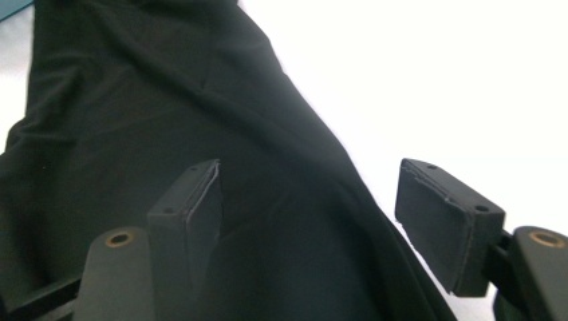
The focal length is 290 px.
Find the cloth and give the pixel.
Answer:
(168,100)

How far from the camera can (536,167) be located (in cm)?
14.7

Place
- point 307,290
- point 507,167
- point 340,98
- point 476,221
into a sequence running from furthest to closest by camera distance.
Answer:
point 340,98, point 507,167, point 307,290, point 476,221

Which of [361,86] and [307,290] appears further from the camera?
[361,86]

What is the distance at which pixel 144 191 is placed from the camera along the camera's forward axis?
16.8cm

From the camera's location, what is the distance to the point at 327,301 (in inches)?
3.88

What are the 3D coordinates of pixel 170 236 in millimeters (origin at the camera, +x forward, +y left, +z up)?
(64, 25, -17)

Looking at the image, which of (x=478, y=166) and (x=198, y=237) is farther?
(x=478, y=166)

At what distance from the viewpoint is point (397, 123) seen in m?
0.177

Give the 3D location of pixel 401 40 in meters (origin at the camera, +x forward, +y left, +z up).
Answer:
(0.214, -0.087, 0.088)

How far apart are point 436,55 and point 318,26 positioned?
0.095 meters

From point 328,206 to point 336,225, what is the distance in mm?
11

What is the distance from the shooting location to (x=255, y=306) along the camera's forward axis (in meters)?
0.104

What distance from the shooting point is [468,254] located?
0.069m

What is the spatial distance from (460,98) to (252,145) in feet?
0.429

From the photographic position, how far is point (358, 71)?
205 millimetres

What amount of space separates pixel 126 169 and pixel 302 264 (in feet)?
0.417

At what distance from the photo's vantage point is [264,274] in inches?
4.44
